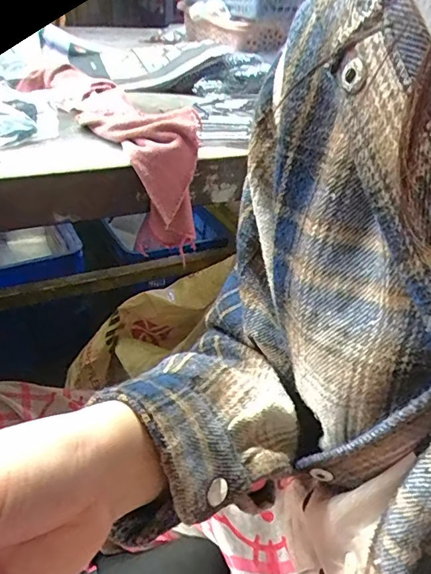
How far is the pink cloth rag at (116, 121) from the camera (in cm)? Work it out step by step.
Edges: (41, 63), (181, 252)
Real span ≈ 25.9 cm
Apparent span = √((181 − 41)² + (252 − 63)²) = 235 px
Focal length ≈ 460 px
Depth = focal length × real span / apparent span = 460 × 25.9 / 235 = 50.7 cm
